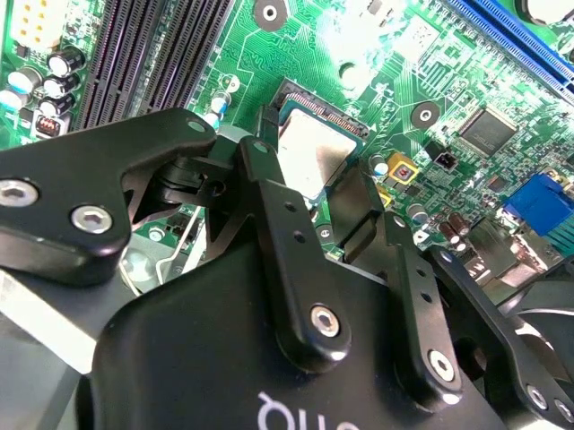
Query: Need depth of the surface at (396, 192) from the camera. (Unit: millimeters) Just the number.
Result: 173
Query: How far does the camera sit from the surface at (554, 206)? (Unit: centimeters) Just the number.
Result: 15.5
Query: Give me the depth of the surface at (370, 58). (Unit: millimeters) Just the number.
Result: 135
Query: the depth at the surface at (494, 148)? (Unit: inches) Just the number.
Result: 6.2
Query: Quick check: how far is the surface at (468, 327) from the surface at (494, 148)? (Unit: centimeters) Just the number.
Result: 8.9
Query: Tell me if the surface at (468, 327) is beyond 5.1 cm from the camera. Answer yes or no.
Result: Yes
